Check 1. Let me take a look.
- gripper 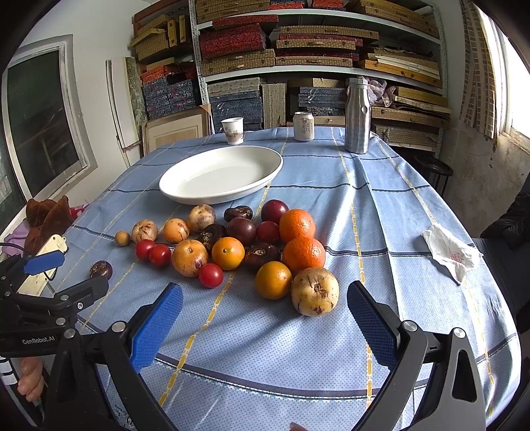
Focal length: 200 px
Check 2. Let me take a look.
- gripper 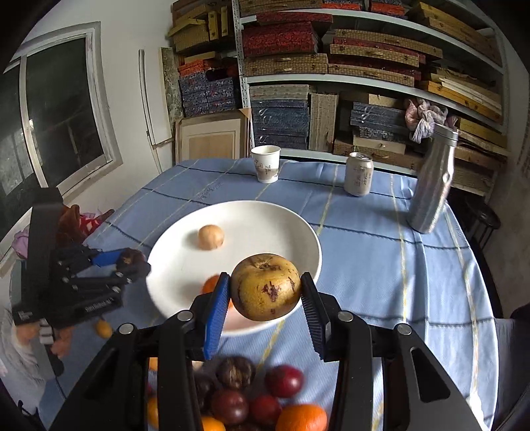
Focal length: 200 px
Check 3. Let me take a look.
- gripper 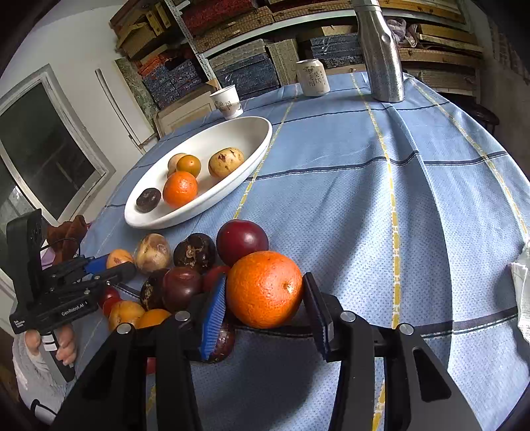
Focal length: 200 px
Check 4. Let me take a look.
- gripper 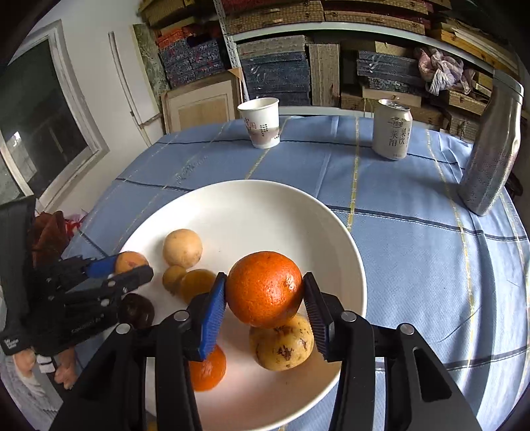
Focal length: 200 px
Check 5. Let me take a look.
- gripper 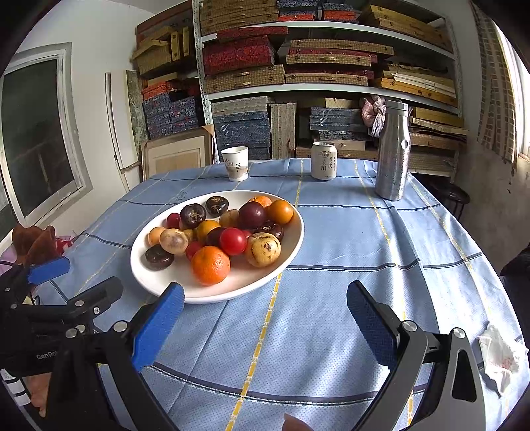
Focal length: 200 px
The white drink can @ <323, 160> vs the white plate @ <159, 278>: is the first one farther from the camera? Yes
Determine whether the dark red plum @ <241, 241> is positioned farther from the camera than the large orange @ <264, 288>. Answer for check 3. Yes
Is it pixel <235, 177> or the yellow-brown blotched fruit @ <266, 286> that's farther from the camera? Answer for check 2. pixel <235, 177>
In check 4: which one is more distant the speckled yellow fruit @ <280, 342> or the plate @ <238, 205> plate
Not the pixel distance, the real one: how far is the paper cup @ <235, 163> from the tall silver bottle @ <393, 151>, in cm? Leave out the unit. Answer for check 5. 37.4
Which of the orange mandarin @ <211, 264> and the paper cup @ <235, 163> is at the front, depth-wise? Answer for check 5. orange mandarin
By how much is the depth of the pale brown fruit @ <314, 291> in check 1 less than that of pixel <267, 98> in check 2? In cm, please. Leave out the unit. 98.8
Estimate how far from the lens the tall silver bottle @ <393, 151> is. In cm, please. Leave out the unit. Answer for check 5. 33.2
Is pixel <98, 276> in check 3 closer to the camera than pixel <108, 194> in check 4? Yes
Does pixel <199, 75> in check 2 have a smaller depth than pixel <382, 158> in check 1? No
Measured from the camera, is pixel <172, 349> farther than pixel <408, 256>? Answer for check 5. No
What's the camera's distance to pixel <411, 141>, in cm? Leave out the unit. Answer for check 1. 113.0
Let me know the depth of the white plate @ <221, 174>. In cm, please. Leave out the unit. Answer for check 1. 42.9
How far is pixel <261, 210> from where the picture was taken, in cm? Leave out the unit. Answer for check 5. 27.9
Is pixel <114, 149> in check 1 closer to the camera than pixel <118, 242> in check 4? No
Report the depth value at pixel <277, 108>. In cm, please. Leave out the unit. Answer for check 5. 117.4
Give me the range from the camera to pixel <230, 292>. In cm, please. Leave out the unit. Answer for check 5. 18.3
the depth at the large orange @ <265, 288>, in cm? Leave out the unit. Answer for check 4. 10.0
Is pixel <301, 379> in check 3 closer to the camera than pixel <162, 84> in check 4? Yes
